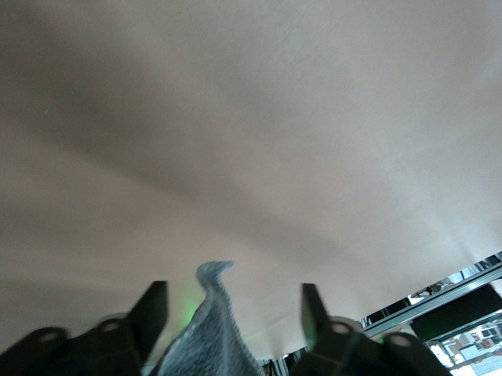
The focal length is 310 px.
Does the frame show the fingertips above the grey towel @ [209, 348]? Yes.
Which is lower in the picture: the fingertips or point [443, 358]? In the picture, point [443, 358] appears lower than the fingertips.
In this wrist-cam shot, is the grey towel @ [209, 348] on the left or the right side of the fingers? Looks like left.
